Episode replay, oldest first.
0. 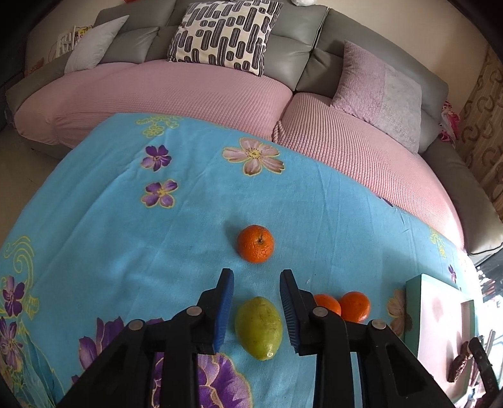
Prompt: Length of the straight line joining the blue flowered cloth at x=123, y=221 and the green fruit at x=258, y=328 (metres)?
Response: Straight line: 0.164 metres.

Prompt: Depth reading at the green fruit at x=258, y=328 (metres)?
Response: The depth is 0.110 metres.

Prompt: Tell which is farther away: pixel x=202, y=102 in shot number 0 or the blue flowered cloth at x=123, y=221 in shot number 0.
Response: Pixel x=202, y=102 in shot number 0 lies farther out.

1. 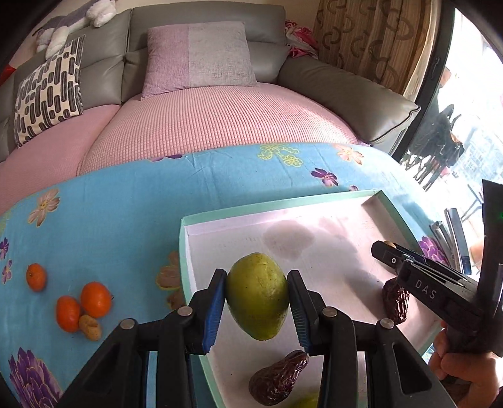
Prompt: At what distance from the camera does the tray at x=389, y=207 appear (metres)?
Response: That's 0.252 metres.

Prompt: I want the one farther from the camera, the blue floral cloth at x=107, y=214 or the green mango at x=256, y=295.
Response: The blue floral cloth, by depth.

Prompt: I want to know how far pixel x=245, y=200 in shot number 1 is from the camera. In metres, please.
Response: 0.250 metres.

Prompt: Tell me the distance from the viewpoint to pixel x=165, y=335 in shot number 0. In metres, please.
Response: About 0.061 metres from the camera.

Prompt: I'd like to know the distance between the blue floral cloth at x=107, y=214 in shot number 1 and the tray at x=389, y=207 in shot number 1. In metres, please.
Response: I'd say 0.407 metres.

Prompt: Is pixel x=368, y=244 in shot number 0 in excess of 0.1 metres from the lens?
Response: Yes.

